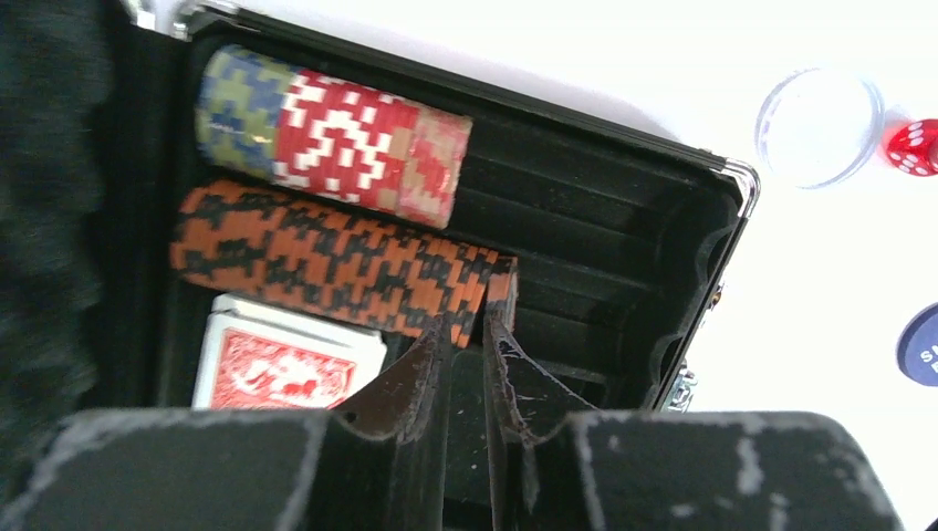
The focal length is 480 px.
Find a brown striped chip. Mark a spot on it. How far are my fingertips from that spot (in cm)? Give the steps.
Where the fingertips would meet: at (466, 324), depth ~ 14.9 cm
Brown striped chip: at (268, 246), depth ~ 15.8 cm
Forward = object depth - fingertip depth = 15.8 - 14.9 = 0.9 cm
Right of the fingertips ~ -6.6 cm
Down from the fingertips ~ -2.5 cm
Total distance = sqrt(forward**2 + right**2 + down**2) = sqrt(0.9**2 + (-6.6)**2 + (-2.5)**2) = 7.1 cm
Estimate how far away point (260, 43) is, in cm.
15.2
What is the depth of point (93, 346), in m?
0.168
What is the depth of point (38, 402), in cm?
15.5
